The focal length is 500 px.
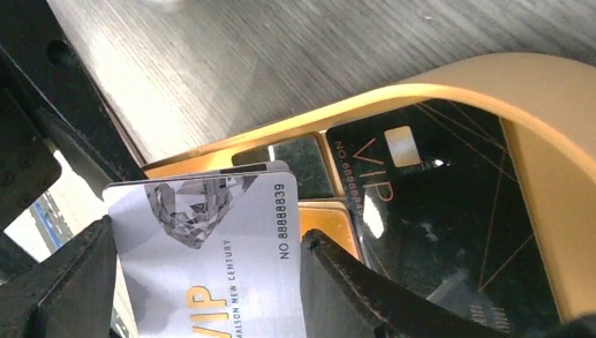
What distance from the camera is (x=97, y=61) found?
0.291 m

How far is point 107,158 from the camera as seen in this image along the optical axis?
14.5cm

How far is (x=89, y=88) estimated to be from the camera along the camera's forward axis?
146 millimetres

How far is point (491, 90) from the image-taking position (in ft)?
0.298

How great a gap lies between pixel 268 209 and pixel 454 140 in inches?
2.02

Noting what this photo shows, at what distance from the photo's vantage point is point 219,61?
20.4cm

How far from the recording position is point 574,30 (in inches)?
4.49

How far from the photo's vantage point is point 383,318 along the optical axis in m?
0.082

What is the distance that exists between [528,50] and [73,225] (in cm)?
43.3

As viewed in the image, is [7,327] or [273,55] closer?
[7,327]

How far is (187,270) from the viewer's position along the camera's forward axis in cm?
14.4

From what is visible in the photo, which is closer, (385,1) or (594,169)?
(594,169)

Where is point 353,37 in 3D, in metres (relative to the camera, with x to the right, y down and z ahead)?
(0.016, -0.039, 0.154)

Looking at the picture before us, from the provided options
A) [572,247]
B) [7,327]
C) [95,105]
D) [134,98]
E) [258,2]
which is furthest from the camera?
[134,98]

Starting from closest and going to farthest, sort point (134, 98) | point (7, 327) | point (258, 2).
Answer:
point (7, 327) → point (258, 2) → point (134, 98)

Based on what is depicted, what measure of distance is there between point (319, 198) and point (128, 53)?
145mm

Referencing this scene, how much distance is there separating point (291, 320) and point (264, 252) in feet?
0.088

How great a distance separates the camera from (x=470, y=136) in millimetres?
130

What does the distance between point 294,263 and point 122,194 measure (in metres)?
0.053

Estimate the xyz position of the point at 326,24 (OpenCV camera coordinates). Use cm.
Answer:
(0.8, -4.5, 15.9)

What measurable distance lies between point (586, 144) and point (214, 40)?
0.151 meters

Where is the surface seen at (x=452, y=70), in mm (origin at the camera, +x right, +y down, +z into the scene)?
(31, -20, 110)

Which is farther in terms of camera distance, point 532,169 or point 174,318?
point 174,318
